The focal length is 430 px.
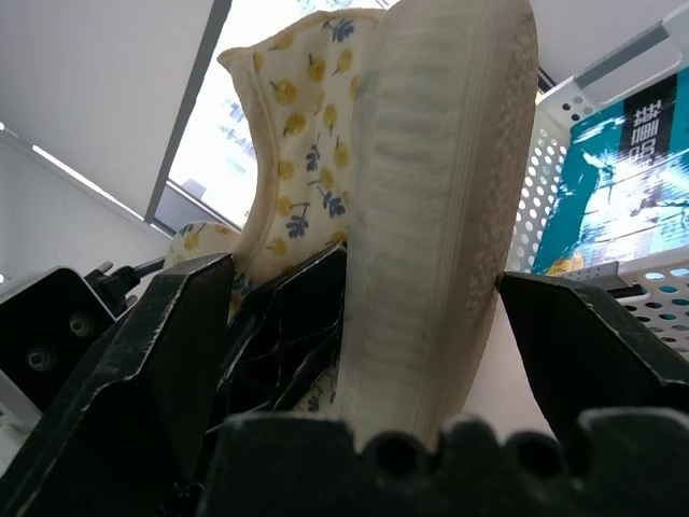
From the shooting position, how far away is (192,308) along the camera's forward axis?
7.3 centimetres

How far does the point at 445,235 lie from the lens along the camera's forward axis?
79mm

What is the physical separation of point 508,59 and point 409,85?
19 millimetres

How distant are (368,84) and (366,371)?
59 mm

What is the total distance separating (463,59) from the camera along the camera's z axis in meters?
0.076

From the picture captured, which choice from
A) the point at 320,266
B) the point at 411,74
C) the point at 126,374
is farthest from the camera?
the point at 320,266

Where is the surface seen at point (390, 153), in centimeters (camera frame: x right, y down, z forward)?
(1.0, -2.0, 8.0)

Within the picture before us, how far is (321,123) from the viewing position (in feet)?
0.400

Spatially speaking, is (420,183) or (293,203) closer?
(420,183)

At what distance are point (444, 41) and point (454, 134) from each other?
0.68 inches

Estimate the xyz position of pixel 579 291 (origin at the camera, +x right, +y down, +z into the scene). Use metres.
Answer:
(0.042, 0.006, 0.073)

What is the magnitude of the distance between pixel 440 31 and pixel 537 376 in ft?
0.231

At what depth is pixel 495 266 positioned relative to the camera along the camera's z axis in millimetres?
93

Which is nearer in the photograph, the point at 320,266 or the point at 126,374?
the point at 126,374

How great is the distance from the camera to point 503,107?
0.078 meters

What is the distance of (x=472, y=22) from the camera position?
7.6 centimetres

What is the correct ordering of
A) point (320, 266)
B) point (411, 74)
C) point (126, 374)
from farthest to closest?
1. point (320, 266)
2. point (411, 74)
3. point (126, 374)

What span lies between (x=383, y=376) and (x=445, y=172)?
4.3 cm

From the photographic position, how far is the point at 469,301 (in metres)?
0.086

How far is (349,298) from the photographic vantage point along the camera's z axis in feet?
0.301

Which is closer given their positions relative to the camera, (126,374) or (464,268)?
(126,374)

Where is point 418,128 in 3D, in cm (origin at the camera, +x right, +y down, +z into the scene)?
(1.5, -2.4, 7.8)

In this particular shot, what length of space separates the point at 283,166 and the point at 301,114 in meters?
0.016
